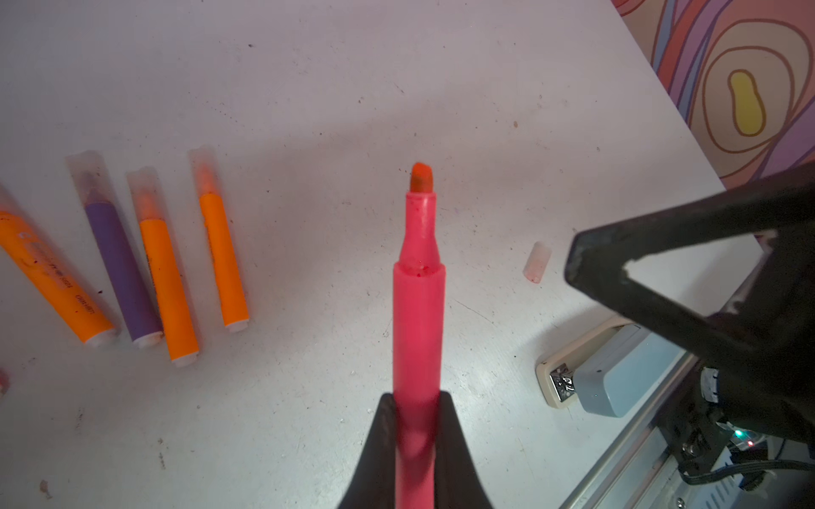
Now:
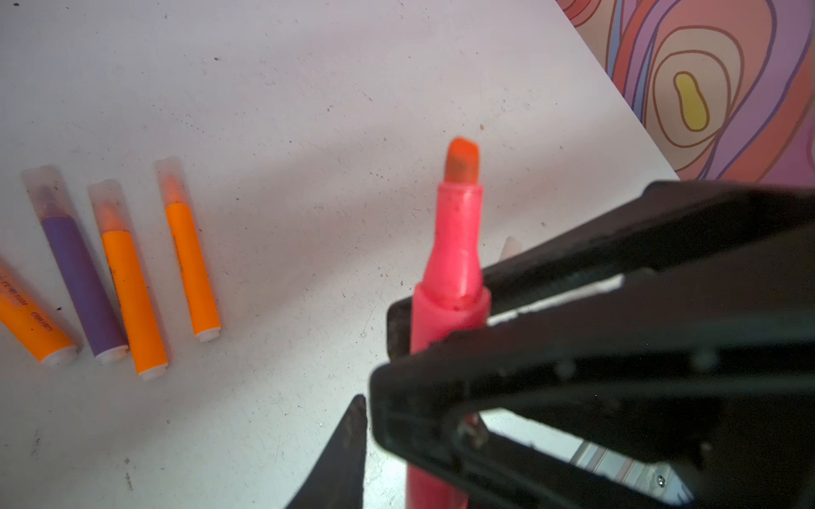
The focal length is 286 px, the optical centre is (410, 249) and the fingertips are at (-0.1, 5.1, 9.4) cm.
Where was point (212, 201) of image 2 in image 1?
[243, 192]
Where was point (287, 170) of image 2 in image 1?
[316, 163]
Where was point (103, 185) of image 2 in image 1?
[141, 173]
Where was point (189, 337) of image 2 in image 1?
[219, 327]
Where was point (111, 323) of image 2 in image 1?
[147, 309]
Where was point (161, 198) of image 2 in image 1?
[195, 188]
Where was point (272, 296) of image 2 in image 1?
[299, 291]
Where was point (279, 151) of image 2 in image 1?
[309, 143]
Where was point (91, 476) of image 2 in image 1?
[129, 453]
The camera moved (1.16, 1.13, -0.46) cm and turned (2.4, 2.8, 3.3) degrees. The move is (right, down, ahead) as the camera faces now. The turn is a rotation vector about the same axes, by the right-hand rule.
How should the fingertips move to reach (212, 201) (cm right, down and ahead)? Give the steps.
Same point in image 1: (243, 192)
Lens distortion: small, but non-square pixels can throw off triangulation
Depth by eye ≈ 23.4 cm
Right of the camera ≈ -16.3 cm
Down from the camera ≈ -3.7 cm
Offset = (right, down, depth) − fingertips = (-16.3, -3.7, 23.4) − (-0.1, 5.1, 9.4) = (-16.2, -8.8, 14.0) cm
Between the fingers? no
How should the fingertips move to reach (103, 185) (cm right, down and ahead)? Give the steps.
Same point in image 1: (141, 173)
Lens distortion: small
With the camera's turn undone = (141, 173) rotated by (-2.4, -2.8, -3.3) degrees = (112, 199)
Parallax in y = 199 − 185 = 14 px
Pixels from centre = 199 − 249 = -50 px
Depth = (focal length × move down − pixels from centre × move ahead) ÷ parallax = (286 × 1.13 − (-50) × (-0.46)) ÷ 14 = (323.18 − 23) ÷ 14 = 300.18 ÷ 14 = 21.4 cm
Right of the camera ≈ -23.1 cm
Down from the camera ≈ -4.5 cm
Offset = (right, down, depth) − fingertips = (-23.1, -4.5, 21.4) − (-0.1, 5.1, 9.4) = (-23.0, -9.6, 12.0) cm
Between the fingers? no
